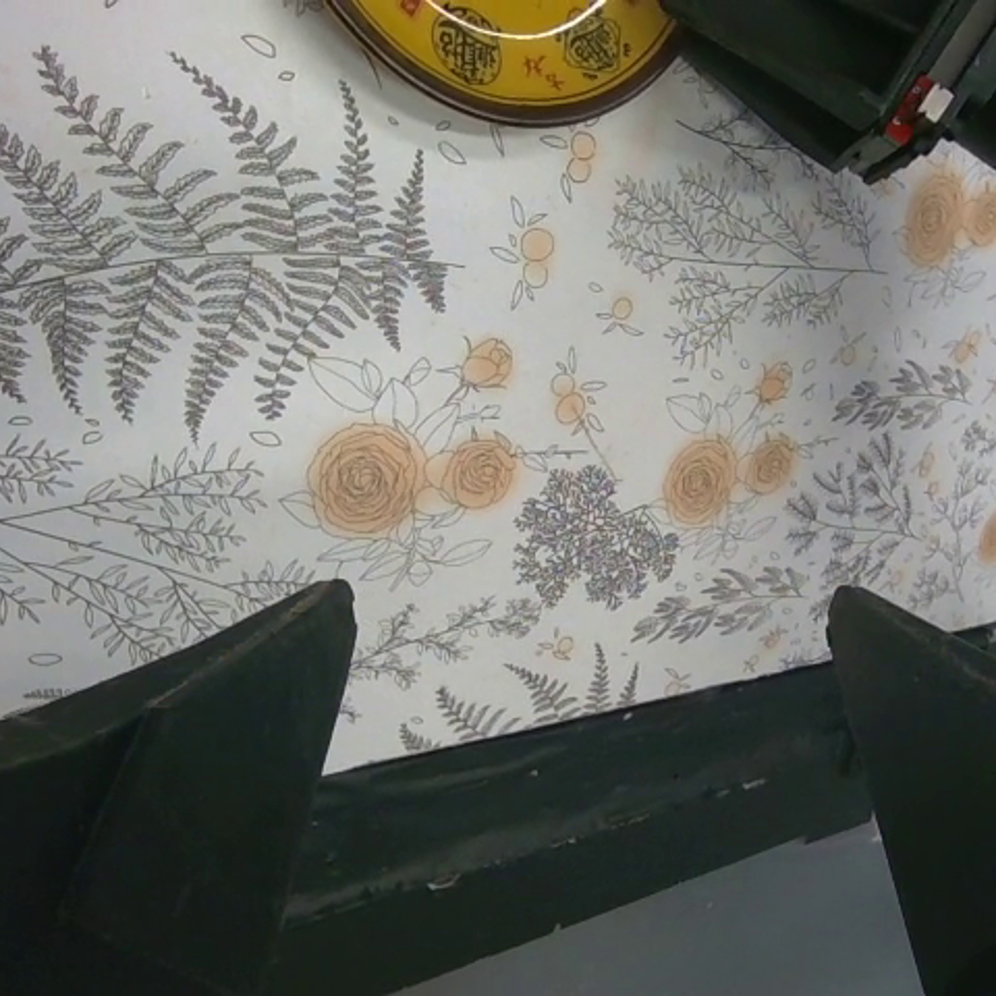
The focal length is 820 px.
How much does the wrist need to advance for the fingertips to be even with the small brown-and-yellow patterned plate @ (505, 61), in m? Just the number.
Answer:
0.179
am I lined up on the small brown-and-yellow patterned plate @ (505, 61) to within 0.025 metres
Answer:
No
